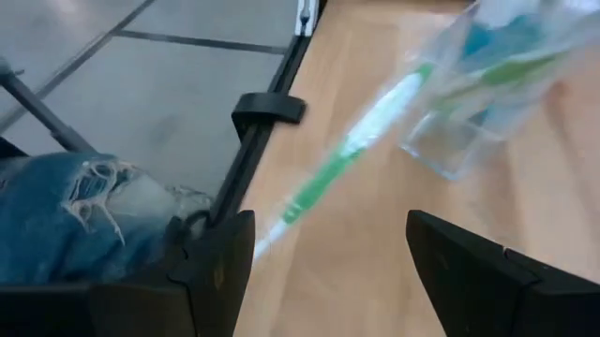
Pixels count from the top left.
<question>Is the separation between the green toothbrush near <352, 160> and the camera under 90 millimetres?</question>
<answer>no</answer>
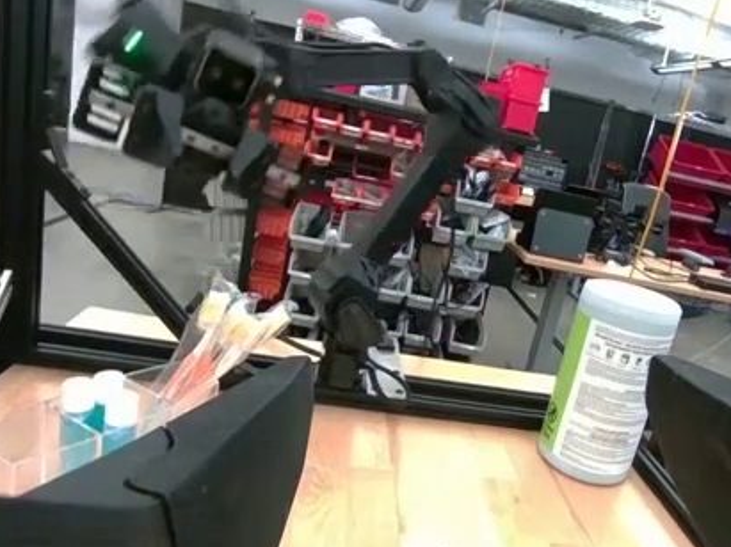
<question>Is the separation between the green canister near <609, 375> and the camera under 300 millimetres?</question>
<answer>no</answer>
